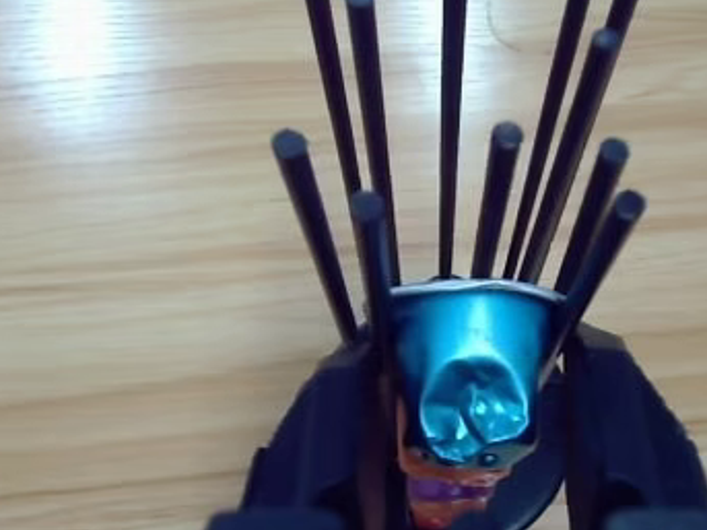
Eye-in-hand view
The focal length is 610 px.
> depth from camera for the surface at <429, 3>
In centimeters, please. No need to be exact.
It's about 36 cm away.
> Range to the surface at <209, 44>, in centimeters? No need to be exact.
35 cm, roughly.
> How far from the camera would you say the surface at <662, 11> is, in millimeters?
About 341 mm from the camera.
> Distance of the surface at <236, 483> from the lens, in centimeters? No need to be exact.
About 25 cm from the camera.
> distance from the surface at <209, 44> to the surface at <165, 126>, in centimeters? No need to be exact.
My estimate is 5 cm.
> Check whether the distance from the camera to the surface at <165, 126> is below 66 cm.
yes
